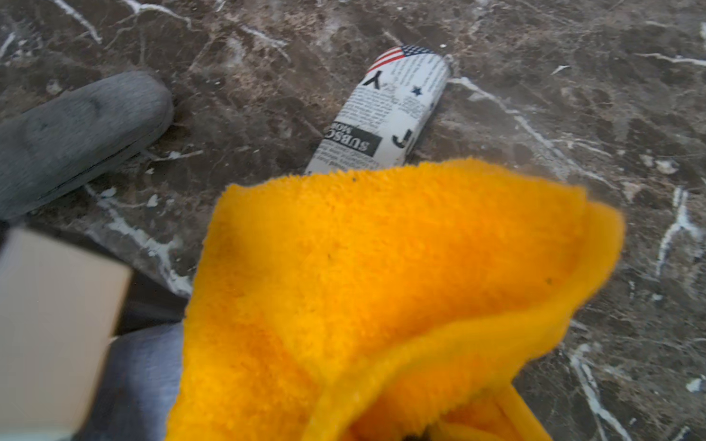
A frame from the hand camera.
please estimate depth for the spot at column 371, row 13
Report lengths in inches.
11.5 inches.
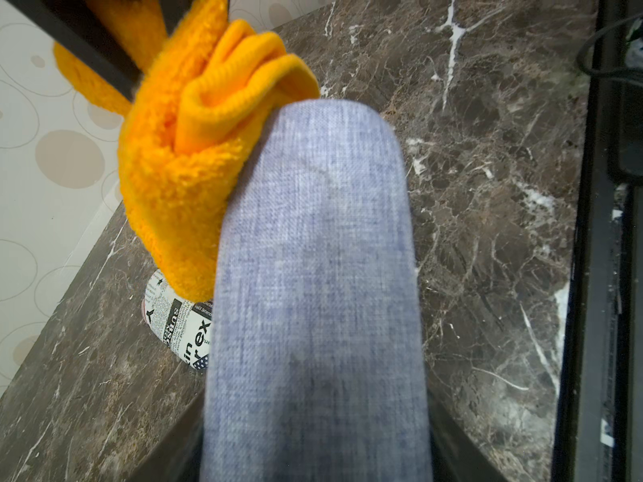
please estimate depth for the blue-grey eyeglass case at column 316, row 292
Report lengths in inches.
2.8 inches.
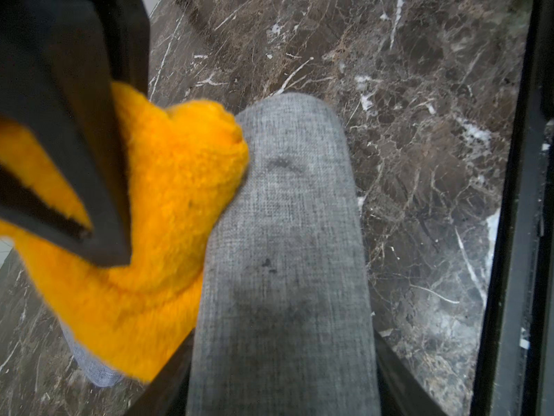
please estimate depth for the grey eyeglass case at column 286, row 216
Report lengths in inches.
3.3 inches.
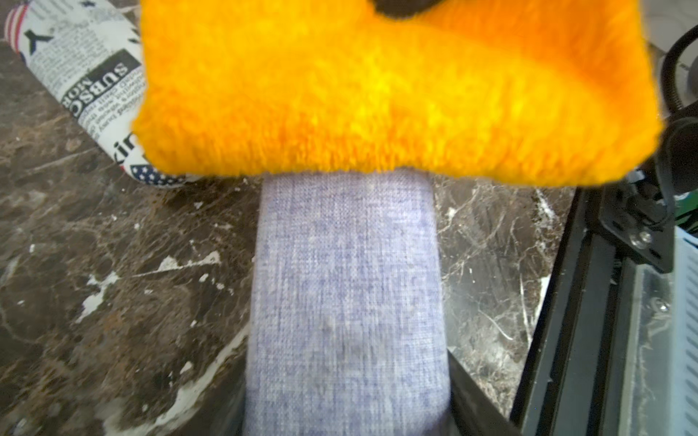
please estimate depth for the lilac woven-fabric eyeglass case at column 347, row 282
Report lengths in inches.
2.7 inches.
